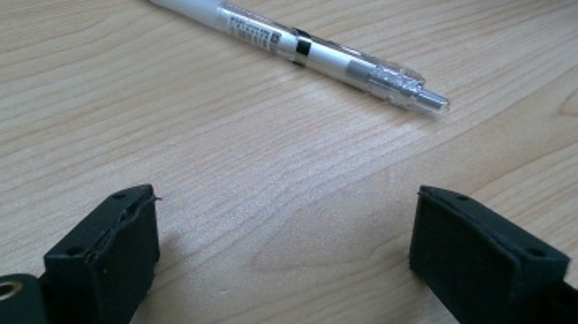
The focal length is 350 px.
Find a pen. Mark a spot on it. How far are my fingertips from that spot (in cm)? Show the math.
Where the fingertips would meet: pixel (282, 206), depth: about 11.2 cm
Pen: pixel (373, 75), depth: about 12.6 cm
Forward = object depth - fingertip depth = 12.6 - 11.2 = 1.4 cm
Right of the fingertips: about 3.4 cm
Down from the fingertips: about -4.6 cm
Distance = sqrt(forward^2 + right^2 + down^2) = sqrt(1.4^2 + 3.4^2 + (-4.6)^2) = 5.9 cm
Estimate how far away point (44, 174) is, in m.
0.115
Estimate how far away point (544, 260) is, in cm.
5.7
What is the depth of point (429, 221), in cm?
8.1
